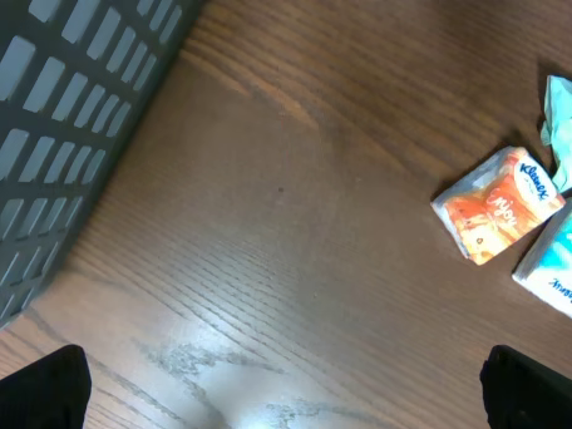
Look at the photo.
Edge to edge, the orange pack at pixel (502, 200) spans three inches.
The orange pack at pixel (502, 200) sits eleven inches from the camera.
